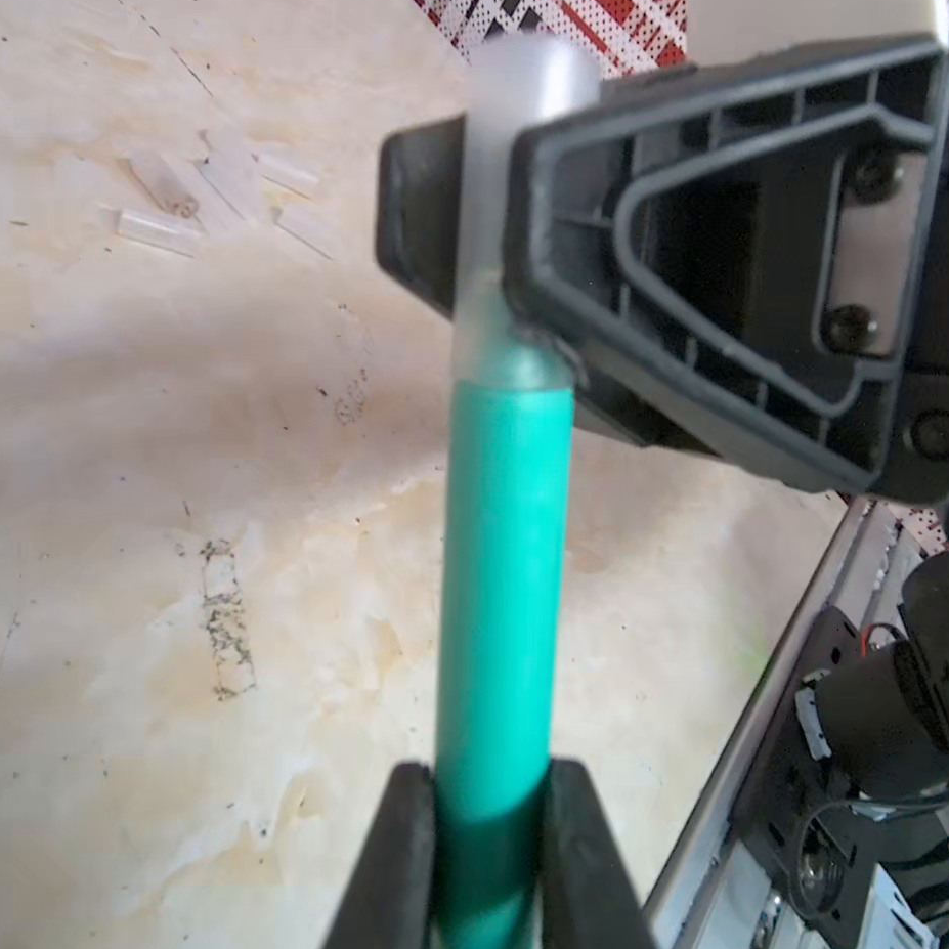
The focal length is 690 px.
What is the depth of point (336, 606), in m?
0.273
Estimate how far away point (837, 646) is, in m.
0.430
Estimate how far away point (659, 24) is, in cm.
64.7
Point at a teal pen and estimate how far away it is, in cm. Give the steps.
Pixel: (536, 75)
Endpoints: (446, 529), (563, 537)
Span in the image = sqrt((563 - 446)^2 + (537 - 529)^2) = 117 px
Physical span ≈ 1.3 cm
Distance = focal length * physical span / span in the image = 690 * 1.3 / 117 = 7.7 cm
